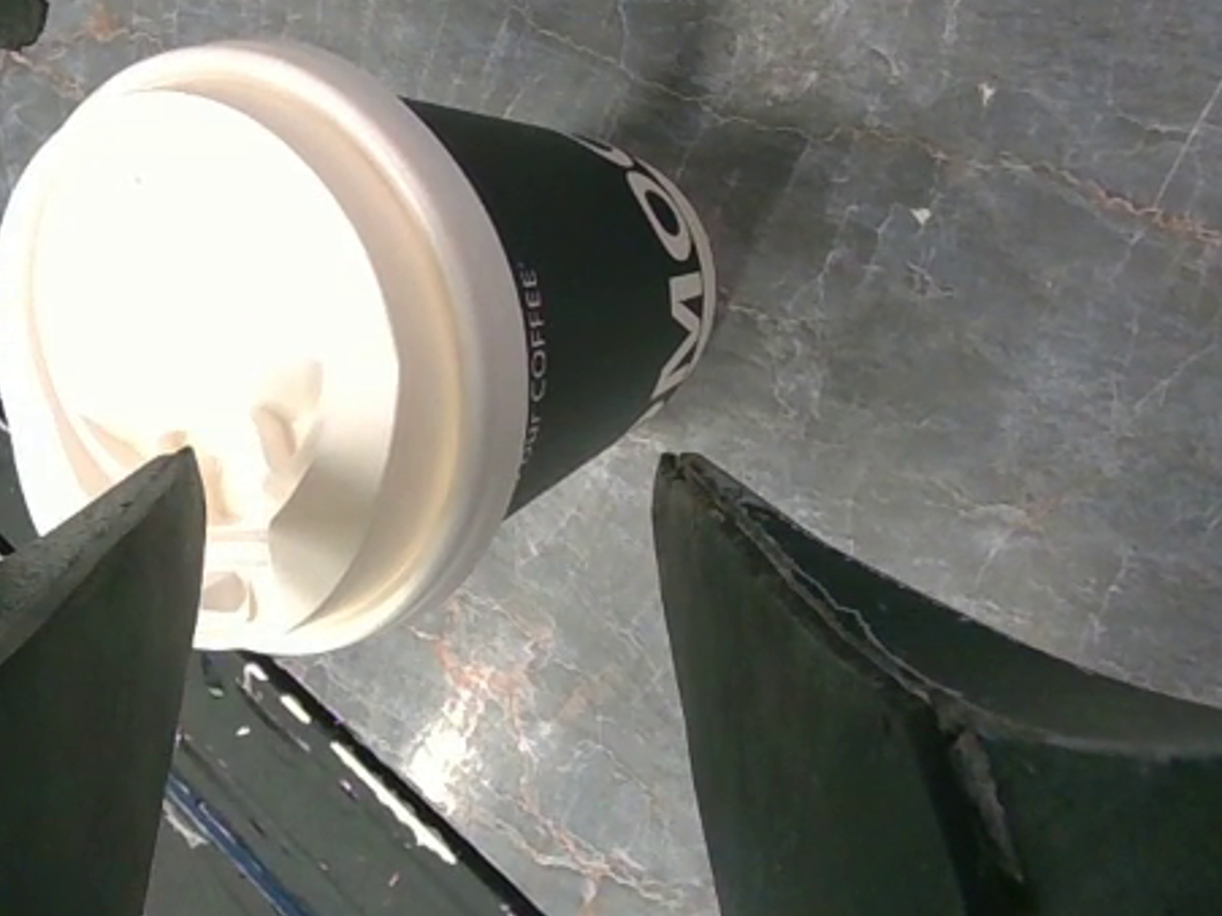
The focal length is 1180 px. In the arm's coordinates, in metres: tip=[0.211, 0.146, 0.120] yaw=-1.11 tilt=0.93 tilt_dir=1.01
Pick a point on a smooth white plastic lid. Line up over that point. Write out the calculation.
Smooth white plastic lid: pixel (247, 266)
Going straight down, the gripper lands at: (426, 477)
Error right in the image ≈ -0.022 m
Error up in the image ≈ 0.027 m
Image right, in the arm's axes = (cos(yaw), sin(yaw)) = (cos(-1.11), sin(-1.11)) = (0.445, -0.896)
Image up, in the arm's axes = (-sin(yaw), cos(yaw)) = (0.896, 0.445)
Move = error right × image right + error up × image up = -0.022 × (0.445, -0.896) + 0.027 × (0.896, 0.445) = (0.014, 0.032) m
Target = tip + move = (0.211, 0.146) + (0.014, 0.032) = (0.225, 0.178) m
Length of the move = √(0.014² + 0.032²) = 0.035 m
Lined up before moving (within 0.02 m)? 0.035 ≥ 0.02, so no
